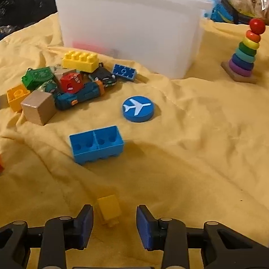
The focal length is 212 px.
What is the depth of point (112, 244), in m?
0.156
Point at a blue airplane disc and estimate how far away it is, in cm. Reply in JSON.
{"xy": [137, 108], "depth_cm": 24.1}
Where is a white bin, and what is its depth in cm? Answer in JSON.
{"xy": [131, 26], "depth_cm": 25.9}
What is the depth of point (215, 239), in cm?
7.3
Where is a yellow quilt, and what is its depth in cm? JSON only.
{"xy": [202, 150], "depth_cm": 21.3}
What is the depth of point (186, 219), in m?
0.169
